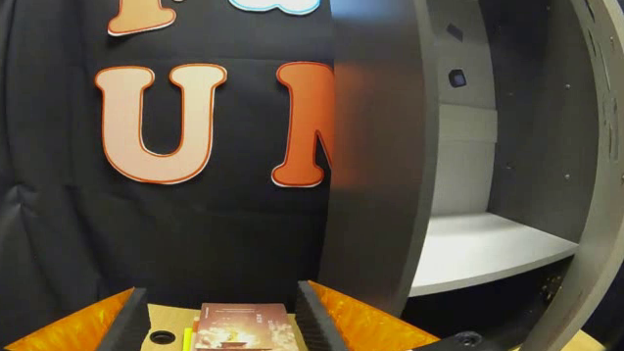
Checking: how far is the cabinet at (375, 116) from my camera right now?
0.382 meters

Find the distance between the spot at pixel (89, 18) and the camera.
0.549 meters

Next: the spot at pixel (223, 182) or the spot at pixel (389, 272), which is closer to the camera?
The spot at pixel (389, 272)

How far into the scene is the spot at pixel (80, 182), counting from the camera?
0.619 meters

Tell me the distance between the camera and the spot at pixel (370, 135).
0.399 meters

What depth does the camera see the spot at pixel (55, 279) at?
0.593 meters

